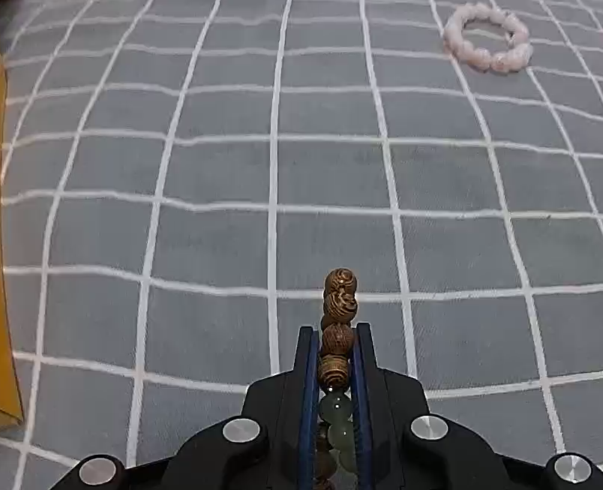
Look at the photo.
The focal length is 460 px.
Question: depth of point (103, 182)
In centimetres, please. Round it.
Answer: 19 centimetres

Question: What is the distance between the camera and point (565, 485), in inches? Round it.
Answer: 2 inches

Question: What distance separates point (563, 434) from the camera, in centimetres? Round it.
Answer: 14 centimetres

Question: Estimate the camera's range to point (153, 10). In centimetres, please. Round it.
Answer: 28 centimetres

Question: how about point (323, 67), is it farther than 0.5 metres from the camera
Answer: no

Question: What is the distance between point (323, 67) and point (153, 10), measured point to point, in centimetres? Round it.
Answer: 14 centimetres

